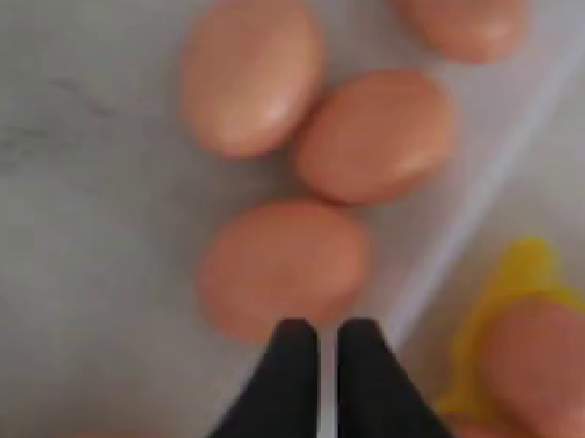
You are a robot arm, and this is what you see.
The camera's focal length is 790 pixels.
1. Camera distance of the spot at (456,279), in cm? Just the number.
28.8
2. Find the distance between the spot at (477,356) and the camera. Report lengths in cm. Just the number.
26.4
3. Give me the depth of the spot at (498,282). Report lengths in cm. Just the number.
29.1
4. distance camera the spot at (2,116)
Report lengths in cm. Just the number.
25.6
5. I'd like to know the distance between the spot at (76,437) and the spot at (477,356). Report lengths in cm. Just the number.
13.2
